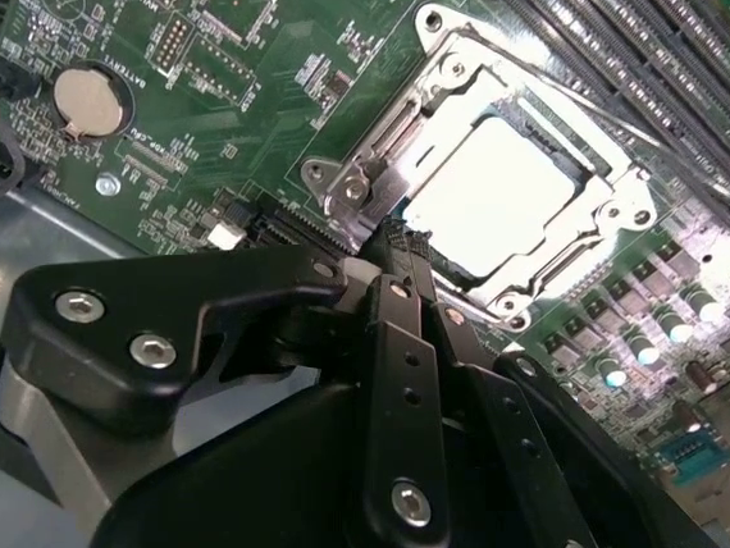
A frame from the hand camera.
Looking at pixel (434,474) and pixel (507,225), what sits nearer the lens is pixel (434,474).
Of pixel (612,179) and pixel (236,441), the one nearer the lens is pixel (236,441).
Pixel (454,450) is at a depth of 3.4 inches.
